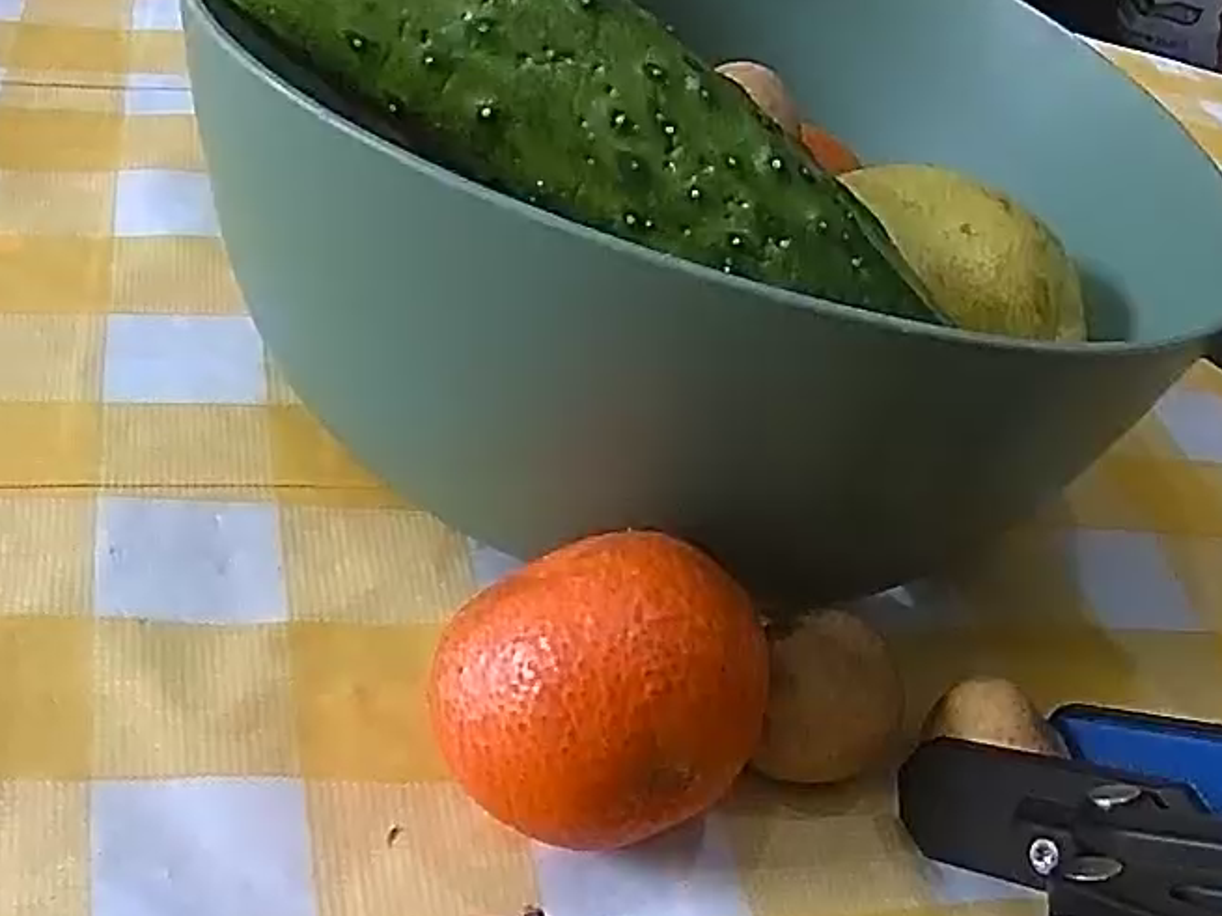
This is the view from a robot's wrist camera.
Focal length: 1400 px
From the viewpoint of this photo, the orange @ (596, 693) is 17.2 centimeters away.
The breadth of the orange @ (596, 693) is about 4.5 centimeters.
